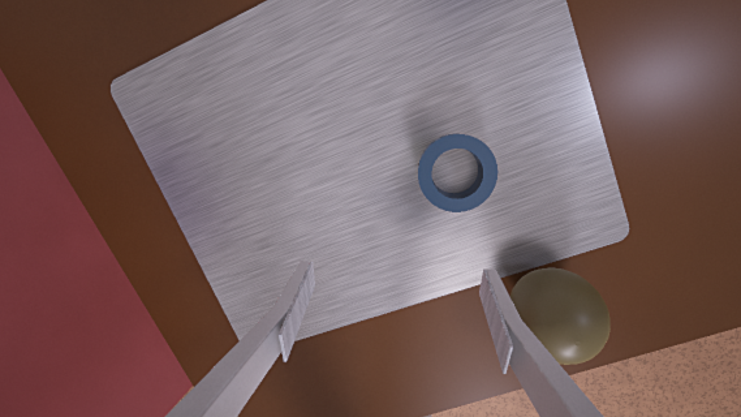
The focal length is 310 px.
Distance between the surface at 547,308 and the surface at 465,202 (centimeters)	7.5
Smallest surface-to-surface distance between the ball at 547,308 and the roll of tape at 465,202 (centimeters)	5.5
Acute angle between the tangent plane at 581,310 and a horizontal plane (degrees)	37
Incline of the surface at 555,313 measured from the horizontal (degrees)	38
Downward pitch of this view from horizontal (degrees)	73
